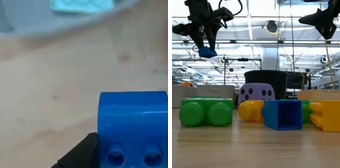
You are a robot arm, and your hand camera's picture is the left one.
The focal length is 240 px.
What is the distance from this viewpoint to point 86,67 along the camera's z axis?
279 millimetres

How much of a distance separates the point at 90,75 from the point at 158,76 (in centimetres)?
8.1

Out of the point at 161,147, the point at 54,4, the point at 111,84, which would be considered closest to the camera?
the point at 161,147

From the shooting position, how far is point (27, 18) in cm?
27.5

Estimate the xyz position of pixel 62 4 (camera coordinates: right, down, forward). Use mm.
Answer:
(-21, -81, 252)

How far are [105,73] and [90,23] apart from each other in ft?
0.194

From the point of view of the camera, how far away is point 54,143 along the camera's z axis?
284 millimetres

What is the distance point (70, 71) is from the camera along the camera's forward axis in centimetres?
27.9

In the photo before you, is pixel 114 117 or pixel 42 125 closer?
pixel 114 117

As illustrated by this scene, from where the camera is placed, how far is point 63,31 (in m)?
0.277

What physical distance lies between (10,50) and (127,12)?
139 mm

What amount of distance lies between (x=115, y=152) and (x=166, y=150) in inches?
0.84

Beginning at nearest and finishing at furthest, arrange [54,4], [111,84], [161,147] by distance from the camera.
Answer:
[161,147]
[54,4]
[111,84]

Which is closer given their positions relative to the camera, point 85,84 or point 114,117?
point 114,117

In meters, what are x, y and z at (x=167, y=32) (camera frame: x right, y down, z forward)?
(0.099, -0.061, 0.275)

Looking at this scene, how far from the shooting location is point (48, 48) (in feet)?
0.914

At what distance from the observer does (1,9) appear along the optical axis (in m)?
0.268

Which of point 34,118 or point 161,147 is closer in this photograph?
point 161,147

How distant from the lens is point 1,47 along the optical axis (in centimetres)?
27.9

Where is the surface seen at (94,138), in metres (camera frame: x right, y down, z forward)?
(0.004, 0.023, 0.098)

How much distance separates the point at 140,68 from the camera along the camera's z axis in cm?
27.8

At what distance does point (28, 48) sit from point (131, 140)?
20.9cm
